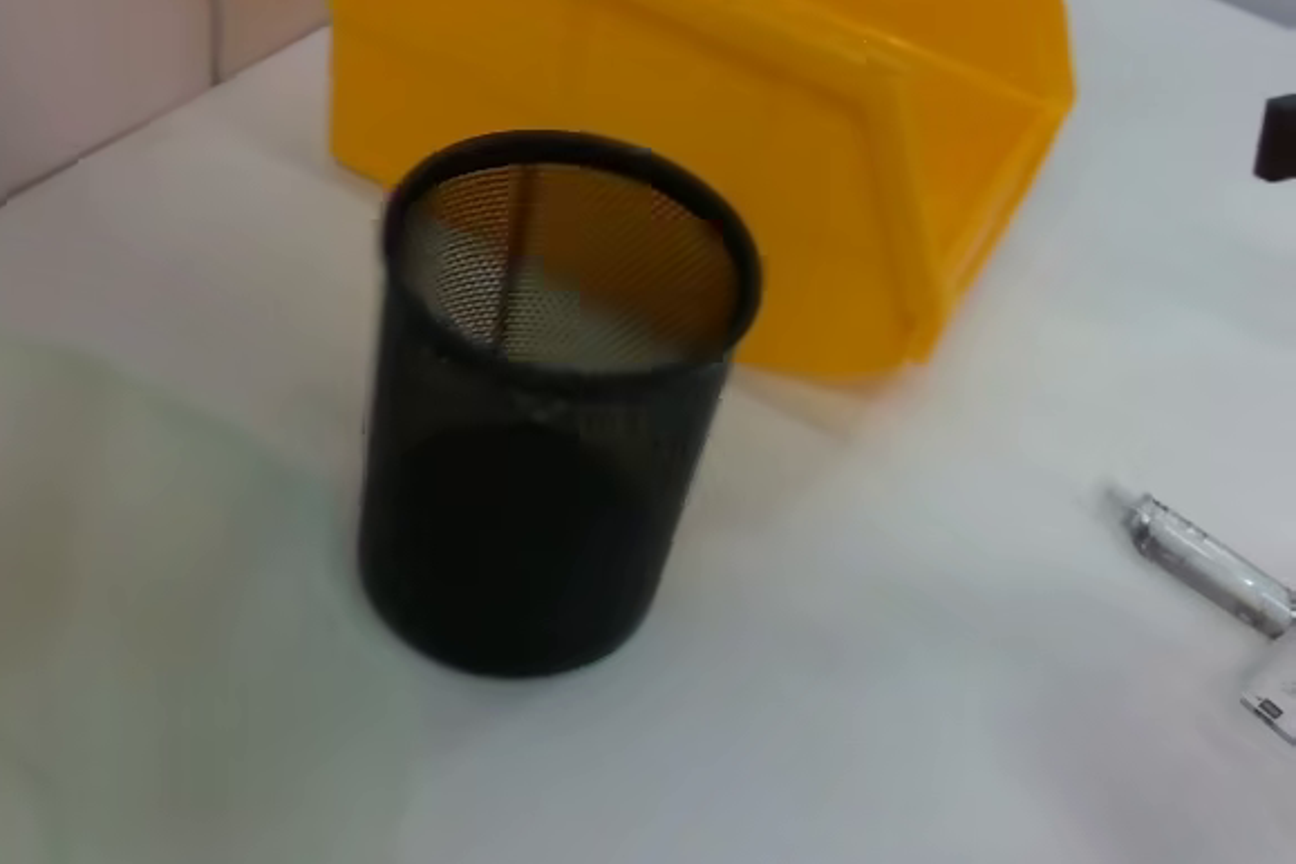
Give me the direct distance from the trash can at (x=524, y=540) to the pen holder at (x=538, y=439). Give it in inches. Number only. 1.3
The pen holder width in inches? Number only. 2.9
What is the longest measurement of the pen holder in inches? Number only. 5.1
